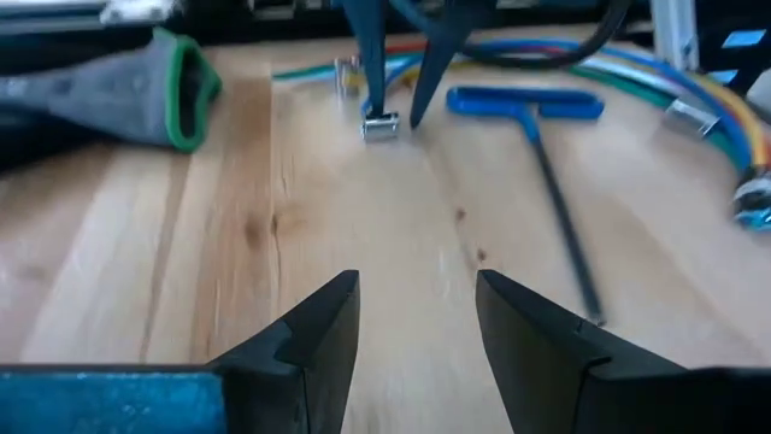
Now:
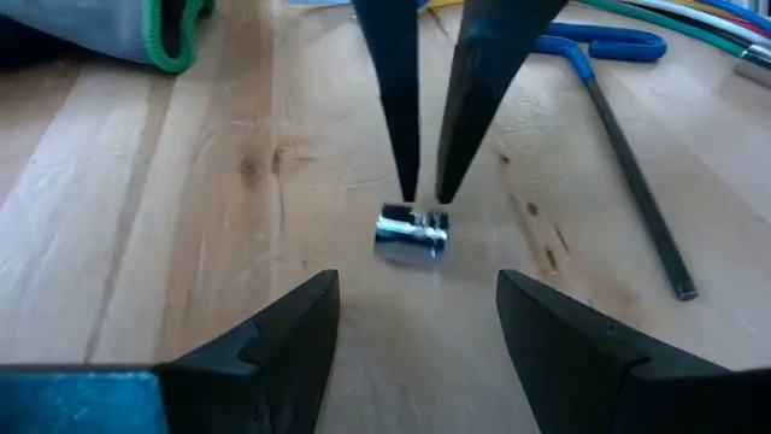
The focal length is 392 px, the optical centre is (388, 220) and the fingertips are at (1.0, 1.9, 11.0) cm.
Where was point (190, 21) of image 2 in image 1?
[203, 104]
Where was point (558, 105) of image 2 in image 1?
[509, 163]
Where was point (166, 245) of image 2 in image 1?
[190, 297]
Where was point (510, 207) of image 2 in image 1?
[462, 256]
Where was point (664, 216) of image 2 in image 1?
[588, 253]
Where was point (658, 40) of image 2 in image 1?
[596, 100]
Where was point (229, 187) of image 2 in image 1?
[237, 246]
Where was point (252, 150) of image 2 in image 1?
[255, 214]
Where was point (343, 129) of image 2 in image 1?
[330, 193]
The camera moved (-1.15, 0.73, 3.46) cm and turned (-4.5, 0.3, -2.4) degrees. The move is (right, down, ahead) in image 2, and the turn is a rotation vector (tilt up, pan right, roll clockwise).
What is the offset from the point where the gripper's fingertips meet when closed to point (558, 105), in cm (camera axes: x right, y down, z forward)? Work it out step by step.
In image 1: (509, 163)
Lens distortion: small
Without the rotation = (509, 163) rotated by (4.5, -0.3, 2.4) degrees = (511, 136)
Parallax in x = 511 - 558 = -47 px
Pixels from centre = 511 - 388 = 123 px
Depth = (focal length * move right - pixels from centre * move ahead) / parallax = (392 * (-1.15) - 123 * 3.46) / (-47) = (-450.8 - 425.58) / (-47) = -876.38 / (-47) = 18.6 cm
Right of the camera = (x - centre x) * depth / focal length = (558 - 388) * 18.6 / 392 = 8.1 cm
Down from the camera = (y - centre y) * depth / focal length = (105 - 220) * 18.6 / 392 = -5.5 cm
Offset = (right, down, depth) - fingertips = (8.1, -5.5, 18.6) - (1.0, 1.9, 11.0) = (7.1, -7.4, 7.6) cm
Would the fingertips close on that exact spot? no
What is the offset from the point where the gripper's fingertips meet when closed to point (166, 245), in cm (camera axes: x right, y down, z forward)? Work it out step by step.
In image 1: (190, 297)
Lens distortion: small
Without the rotation = (190, 297) rotated by (4.5, -0.3, 2.4) degrees = (187, 257)
Parallax in x = 187 - 166 = 21 px
Pixels from centre = 187 - 388 = -201 px
Depth = (focal length * move right - pixels from centre * move ahead) / parallax = (392 * (-1.15) - (-201) * 3.46) / 21 = (-450.8 - (-695.46)) / 21 = 244.66 / 21 = 11.7 cm
Right of the camera = (x - centre x) * depth / focal length = (166 - 388) * 11.7 / 392 = -6.6 cm
Down from the camera = (y - centre y) * depth / focal length = (245 - 220) * 11.7 / 392 = 0.7 cm
Offset = (right, down, depth) - fingertips = (-6.6, 0.7, 11.7) - (1.0, 1.9, 11.0) = (-7.6, -1.2, 0.7) cm
Would the fingertips close on that exact spot? no
